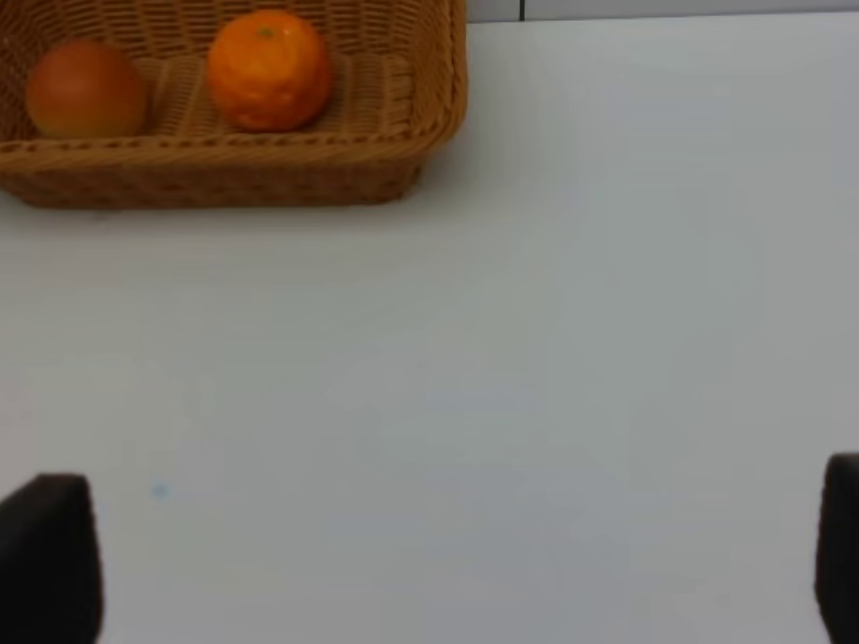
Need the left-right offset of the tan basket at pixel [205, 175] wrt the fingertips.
11.1 cm to the left
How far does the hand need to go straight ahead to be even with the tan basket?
40.1 cm
